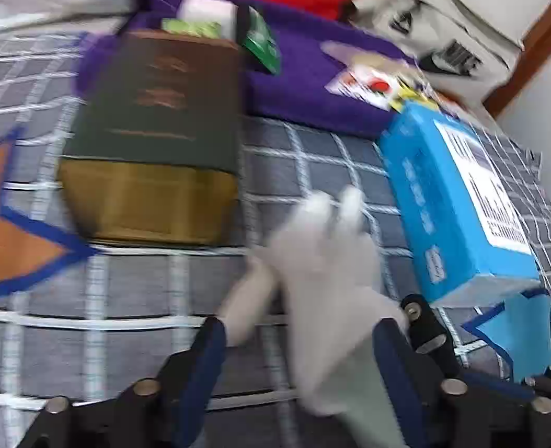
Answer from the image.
* **straight-line distance point (379, 441) to point (277, 221) (cm):** 13.4
* **camera-to-point (203, 344) distance (cm):** 9.6
* **Distance (point (112, 141), point (352, 396)) (cm):** 14.6
* **point (112, 141) distance from viewpoint (cm):** 10.9
* **direct distance point (80, 343)–point (203, 344) (cm):** 6.9
